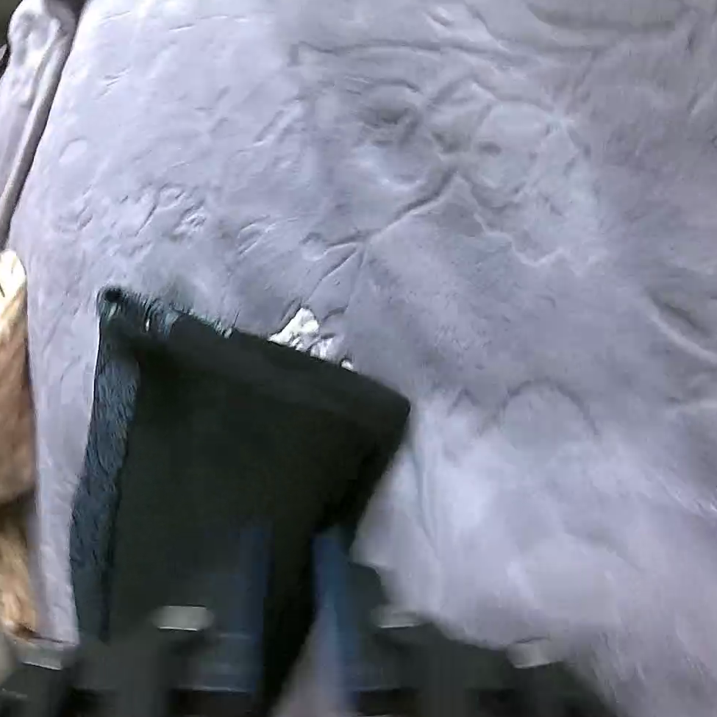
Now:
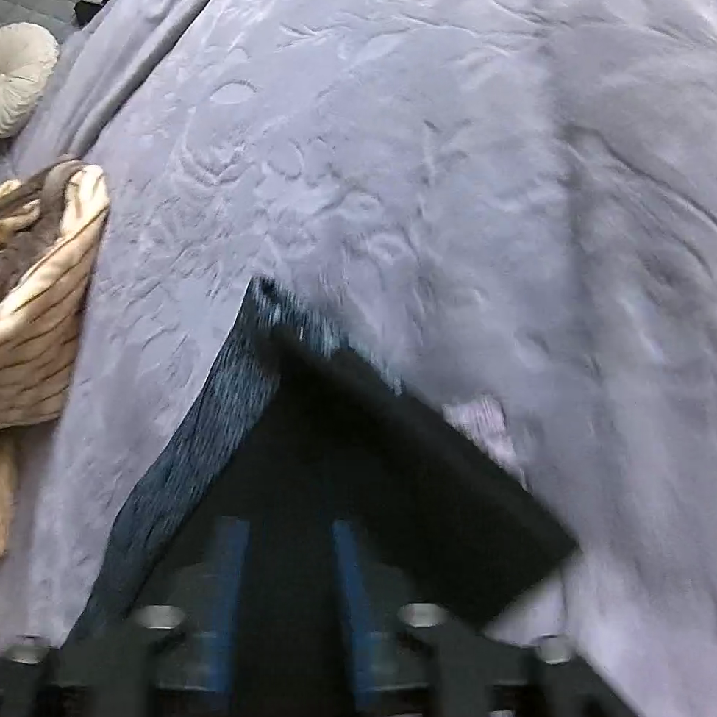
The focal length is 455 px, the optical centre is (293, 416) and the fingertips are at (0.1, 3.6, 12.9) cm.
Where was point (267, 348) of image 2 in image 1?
[119, 342]
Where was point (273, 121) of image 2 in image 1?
[104, 161]
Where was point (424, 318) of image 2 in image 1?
[232, 264]
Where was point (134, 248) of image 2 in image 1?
[37, 307]
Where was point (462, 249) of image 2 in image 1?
[239, 193]
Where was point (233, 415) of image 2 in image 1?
[115, 410]
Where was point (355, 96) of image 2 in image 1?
[150, 112]
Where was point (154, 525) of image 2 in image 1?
[94, 530]
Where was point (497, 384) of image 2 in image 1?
[297, 289]
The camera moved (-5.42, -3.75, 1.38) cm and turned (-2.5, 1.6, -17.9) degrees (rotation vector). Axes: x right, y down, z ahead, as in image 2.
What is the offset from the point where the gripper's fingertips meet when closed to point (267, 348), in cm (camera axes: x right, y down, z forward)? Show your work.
Match in image 1: (119, 342)
Lens distortion: too large to triangulate
Estimated depth ≈ 16.3 cm
Right of the camera = (x - centre x) * depth / focal length = (267 - 293) * 16.3 / 455 = -0.9 cm
Down from the camera = (y - centre y) * depth / focal length = (348 - 416) * 16.3 / 455 = -2.4 cm
Offset = (right, down, depth) - fingertips = (-0.9, -2.4, 16.3) - (0.1, 3.6, 12.9) = (-1.0, -6.0, 3.4) cm
Between the fingers? no
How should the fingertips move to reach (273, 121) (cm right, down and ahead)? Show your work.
Match in image 1: (104, 161)
Lens distortion: too large to triangulate
Estimated depth ≈ 19.9 cm
Right of the camera ≈ -1.0 cm
Down from the camera ≈ -15.2 cm
Offset = (right, down, depth) - fingertips = (-1.0, -15.2, 19.9) - (0.1, 3.6, 12.9) = (-1.1, -18.8, 7.0) cm
Between the fingers? no
